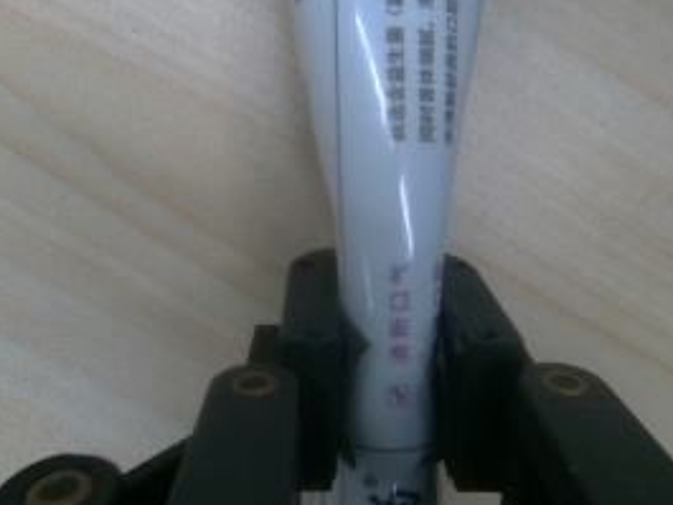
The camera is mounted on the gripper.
Distance between the soft tube @ 392,206 and the point at 618,44 please
Measure in mm. No need to be exact.
About 75 millimeters
Tell me the distance from the viewpoint to the point at 488,145. Measure in mm. No need to be exact.
About 115 millimeters
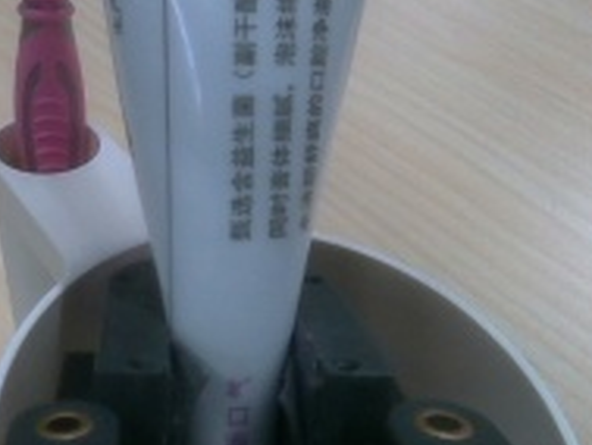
Distance between the point at 386,29 and the point at 568,327 please
Measure in mm. No need to be exact.
About 171 millimeters
Tell me the distance from the viewpoint to the white tube @ 239,130. Measure in mm. No need to be exact.
About 71 millimeters
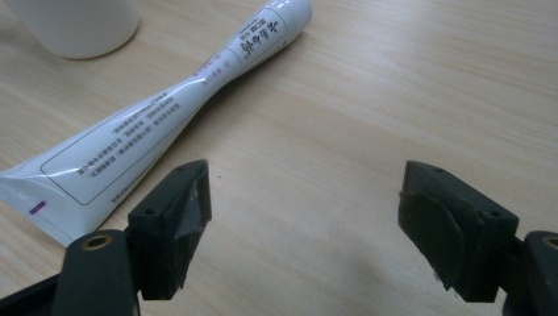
Distance between the tube @ 165,112 and the point at 342,274 please
Measure in mm. No need to be exact.
About 111 millimeters
Tell me the distance from the viewpoint to the tube @ 165,112. Measure in mm. No need to be exact.
About 139 millimeters
